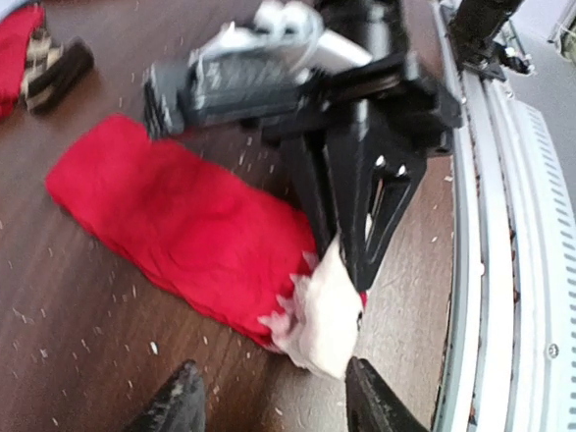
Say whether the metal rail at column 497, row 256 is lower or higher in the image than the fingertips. Higher
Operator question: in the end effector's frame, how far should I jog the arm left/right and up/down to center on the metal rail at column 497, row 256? 0.156 meters right, 0.027 meters down
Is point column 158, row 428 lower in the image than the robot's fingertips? Yes
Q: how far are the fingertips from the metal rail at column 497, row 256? Around 0.187 meters
